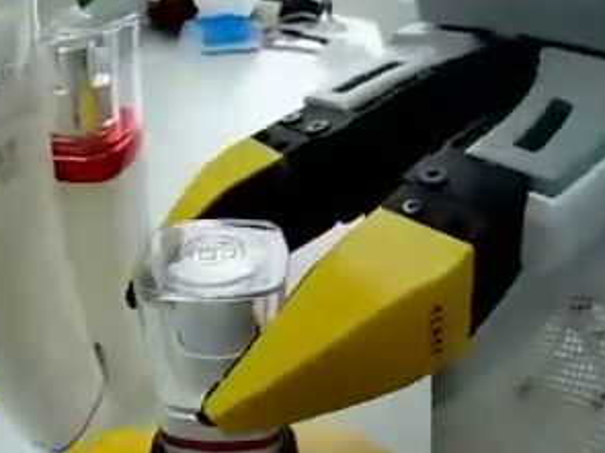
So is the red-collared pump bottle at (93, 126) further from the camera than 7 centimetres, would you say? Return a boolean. True
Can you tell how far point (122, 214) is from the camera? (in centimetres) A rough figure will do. 13
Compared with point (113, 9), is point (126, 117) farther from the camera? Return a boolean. False
